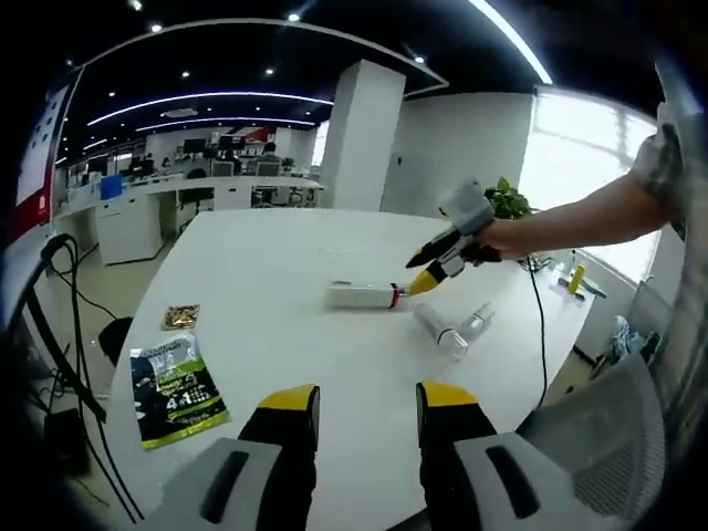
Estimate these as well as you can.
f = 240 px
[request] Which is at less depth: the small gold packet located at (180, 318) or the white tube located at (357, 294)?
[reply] the small gold packet
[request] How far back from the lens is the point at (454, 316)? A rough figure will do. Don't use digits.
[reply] forty-three centimetres
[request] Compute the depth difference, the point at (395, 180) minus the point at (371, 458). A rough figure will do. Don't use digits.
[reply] three hundred forty-one centimetres
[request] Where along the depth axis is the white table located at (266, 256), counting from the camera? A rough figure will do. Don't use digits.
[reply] fifty-two centimetres
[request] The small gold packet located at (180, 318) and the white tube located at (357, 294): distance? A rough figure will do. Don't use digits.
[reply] thirty centimetres
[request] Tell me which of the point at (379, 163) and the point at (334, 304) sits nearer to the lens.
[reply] the point at (334, 304)
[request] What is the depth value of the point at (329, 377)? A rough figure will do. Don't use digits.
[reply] twenty-six centimetres
